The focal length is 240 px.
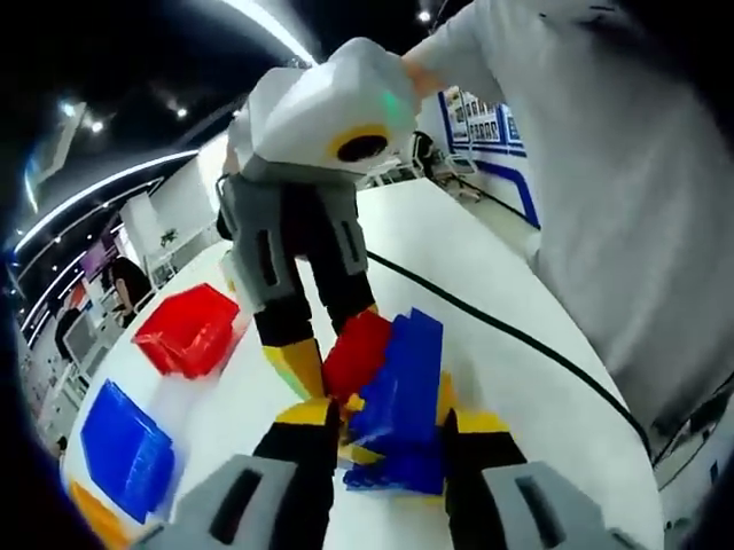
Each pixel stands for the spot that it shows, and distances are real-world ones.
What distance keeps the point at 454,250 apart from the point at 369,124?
0.911 feet

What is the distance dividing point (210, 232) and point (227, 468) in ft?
14.319

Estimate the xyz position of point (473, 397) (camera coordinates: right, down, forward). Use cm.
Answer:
(6.4, 7.4, 15.5)

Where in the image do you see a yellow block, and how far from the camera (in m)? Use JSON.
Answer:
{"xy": [445, 397], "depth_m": 0.108}

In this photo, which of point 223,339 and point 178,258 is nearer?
point 223,339

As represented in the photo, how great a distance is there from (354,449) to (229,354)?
249 millimetres

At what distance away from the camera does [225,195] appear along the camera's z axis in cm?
8.8

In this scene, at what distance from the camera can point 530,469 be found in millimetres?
47

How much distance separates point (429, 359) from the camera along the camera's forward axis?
10.5cm

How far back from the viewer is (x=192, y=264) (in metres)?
0.810

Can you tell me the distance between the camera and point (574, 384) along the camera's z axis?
13.2cm

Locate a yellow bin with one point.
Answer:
(98, 516)

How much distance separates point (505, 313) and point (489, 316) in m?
0.017

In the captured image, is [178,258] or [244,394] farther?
[178,258]

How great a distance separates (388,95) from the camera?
0.073m

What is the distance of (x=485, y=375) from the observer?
16.7cm

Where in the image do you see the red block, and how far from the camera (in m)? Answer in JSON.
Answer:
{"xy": [356, 353], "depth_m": 0.118}

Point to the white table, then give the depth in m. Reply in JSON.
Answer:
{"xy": [482, 264], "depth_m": 0.290}

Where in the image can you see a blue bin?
(124, 450)

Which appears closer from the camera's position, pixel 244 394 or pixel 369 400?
pixel 369 400

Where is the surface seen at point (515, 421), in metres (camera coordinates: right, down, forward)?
(0.088, 0.085, 0.129)

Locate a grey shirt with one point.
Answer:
[619, 183]

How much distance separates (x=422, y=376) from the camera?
0.317 feet
